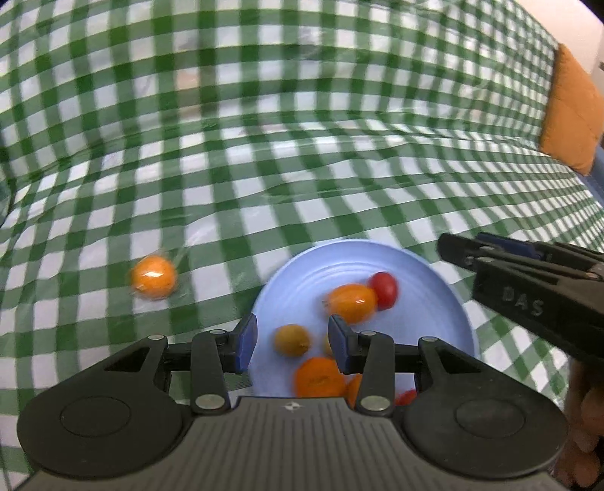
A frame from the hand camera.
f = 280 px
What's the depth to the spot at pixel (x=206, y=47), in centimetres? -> I'd say 29.9cm.
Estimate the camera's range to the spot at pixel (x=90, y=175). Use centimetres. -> It's roughly 31.1cm from the lens.
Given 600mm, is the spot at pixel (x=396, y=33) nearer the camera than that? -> Yes
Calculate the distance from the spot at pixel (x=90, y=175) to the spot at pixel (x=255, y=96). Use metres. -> Straight line: 0.272m.
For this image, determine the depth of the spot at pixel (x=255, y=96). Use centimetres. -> About 37.8cm from the camera.
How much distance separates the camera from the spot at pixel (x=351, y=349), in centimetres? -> I'd say 9.6cm.
